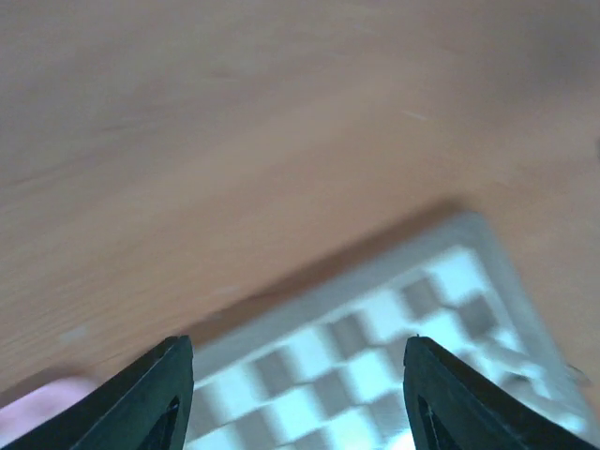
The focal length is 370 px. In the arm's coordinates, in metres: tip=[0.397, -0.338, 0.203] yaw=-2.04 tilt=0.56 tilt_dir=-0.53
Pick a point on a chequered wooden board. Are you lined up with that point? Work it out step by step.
Chequered wooden board: pixel (320, 386)
Spot straight below the gripper: (291, 303)
Error right in the image ≈ 0.020 m
Error up in the image ≈ -0.057 m
Image right, in the arm's axes = (cos(yaw), sin(yaw)) = (cos(-2.04), sin(-2.04)) = (-0.452, -0.892)
Image up, in the arm's axes = (-sin(yaw), cos(yaw)) = (0.892, -0.452)
Move = error right × image right + error up × image up = 0.020 × (-0.452, -0.892) + (-0.057) × (0.892, -0.452) = (-0.060, 0.008) m
Goal = tip + move = (0.397, -0.338) + (-0.060, 0.008) = (0.337, -0.330) m
Length of the move = √((-0.060)² + 0.008²) = 0.061 m
Lined up (within 0.02 m)? 0.061 ≥ 0.02, so no
